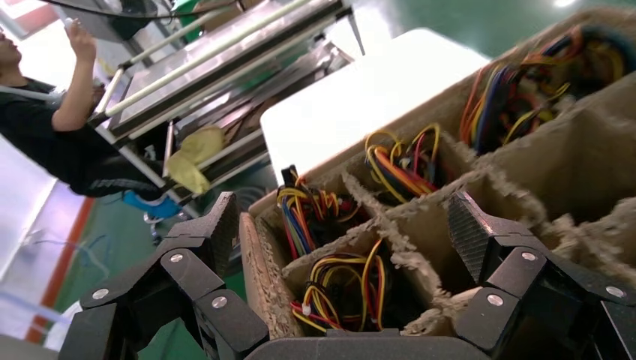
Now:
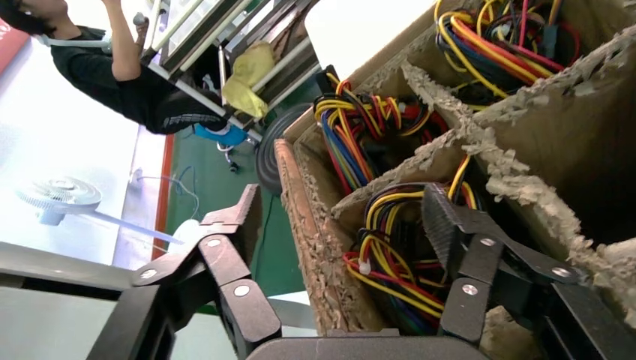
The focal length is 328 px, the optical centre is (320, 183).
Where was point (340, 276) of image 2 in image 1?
[287, 317]
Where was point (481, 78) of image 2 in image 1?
[391, 189]
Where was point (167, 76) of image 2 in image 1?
[113, 141]
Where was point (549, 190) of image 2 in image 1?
[426, 261]
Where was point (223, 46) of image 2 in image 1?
[174, 123]
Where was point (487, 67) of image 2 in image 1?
[394, 183]
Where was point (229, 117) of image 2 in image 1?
[168, 189]
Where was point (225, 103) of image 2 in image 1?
[166, 175]
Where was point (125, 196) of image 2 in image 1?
[13, 260]
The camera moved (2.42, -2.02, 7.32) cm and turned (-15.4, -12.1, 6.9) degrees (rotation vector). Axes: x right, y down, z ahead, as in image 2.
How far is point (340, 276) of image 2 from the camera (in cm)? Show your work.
Same point in image 1: (287, 317)
Lens distortion: small
With the camera's turn undone = (287, 317) rotated by (15.4, 12.1, -6.9) degrees = (367, 221)
Shift in y = 221 - 276 = -55 px
Pixels from centre = 221 - 183 = 38 px
Depth = (focal length × move down - pixels from centre × move ahead) / shift = (328 × (-2.02) - 38 × 7.32) / (-55) = (-662.56 - 278.16) / (-55) = -940.72 / (-55) = 17.1 cm
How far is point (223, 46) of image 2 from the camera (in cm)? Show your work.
Same point in image 1: (174, 123)
Lens distortion: small
With the camera's turn undone = (174, 123) rotated by (15.4, 12.1, -6.9) degrees = (232, 48)
Shift in x = 232 - 223 = 9 px, too small to triangulate
Depth ≈ 194.2 cm
